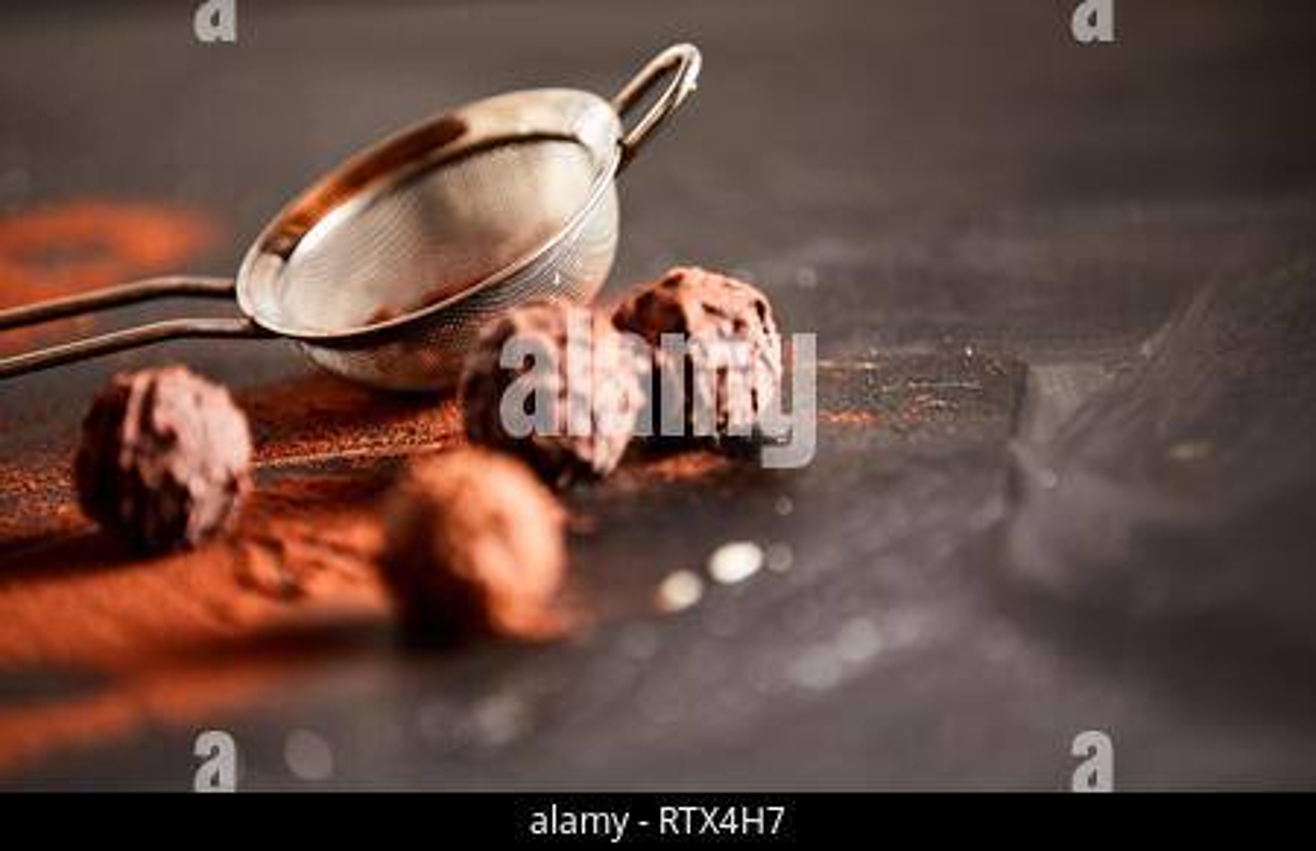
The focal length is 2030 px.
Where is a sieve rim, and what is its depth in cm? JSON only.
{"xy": [416, 168], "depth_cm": 38.6}
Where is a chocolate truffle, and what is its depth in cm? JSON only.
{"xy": [472, 548], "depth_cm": 27.9}
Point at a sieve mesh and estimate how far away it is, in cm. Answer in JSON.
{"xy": [448, 255], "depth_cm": 38.3}
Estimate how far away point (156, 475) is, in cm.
29.6
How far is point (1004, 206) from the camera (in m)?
0.416
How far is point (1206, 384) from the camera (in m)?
0.330
